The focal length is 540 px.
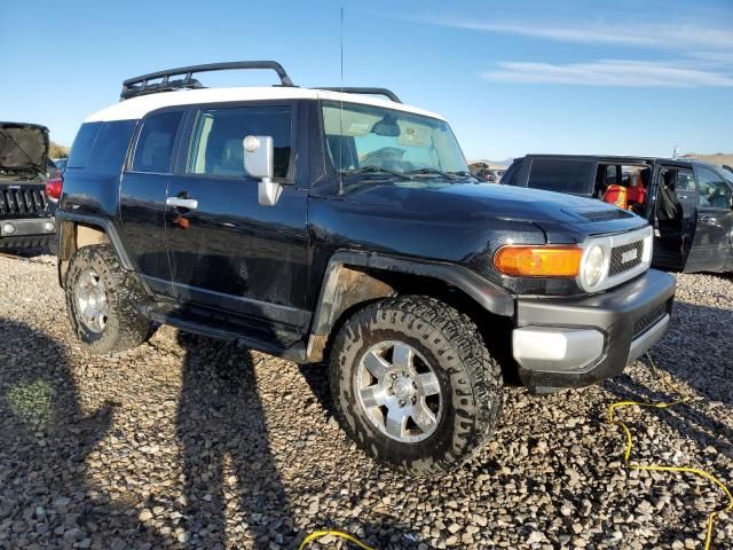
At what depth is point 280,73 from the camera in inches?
148

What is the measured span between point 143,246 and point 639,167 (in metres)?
7.92

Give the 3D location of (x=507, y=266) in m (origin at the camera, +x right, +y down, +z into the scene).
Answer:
(0.68, -0.04, 2.60)

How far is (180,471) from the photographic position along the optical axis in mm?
2934

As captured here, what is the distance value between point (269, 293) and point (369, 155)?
1.11 meters

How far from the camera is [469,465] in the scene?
10.00 ft

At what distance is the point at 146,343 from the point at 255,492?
2637 millimetres

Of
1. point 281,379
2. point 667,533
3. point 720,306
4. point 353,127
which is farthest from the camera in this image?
point 720,306

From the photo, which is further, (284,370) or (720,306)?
(720,306)

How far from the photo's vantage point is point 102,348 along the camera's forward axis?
4.50 m

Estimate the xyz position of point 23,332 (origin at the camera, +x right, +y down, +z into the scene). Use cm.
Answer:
(-324, 55, 508)

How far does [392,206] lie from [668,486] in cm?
210

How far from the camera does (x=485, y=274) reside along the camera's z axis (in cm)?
263

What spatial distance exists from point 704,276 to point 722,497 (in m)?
7.40

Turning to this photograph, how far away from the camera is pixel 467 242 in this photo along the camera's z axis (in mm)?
2656

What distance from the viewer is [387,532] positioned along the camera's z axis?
8.16 ft

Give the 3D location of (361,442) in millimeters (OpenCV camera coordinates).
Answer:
(-29, 952, 3053)

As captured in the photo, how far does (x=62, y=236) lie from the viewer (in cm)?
490

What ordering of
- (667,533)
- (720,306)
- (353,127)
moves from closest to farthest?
(667,533) → (353,127) → (720,306)

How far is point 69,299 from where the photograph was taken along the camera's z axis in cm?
474

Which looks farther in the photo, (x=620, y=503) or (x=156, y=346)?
(x=156, y=346)

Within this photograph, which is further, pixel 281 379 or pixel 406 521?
pixel 281 379

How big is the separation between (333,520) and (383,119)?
255 cm
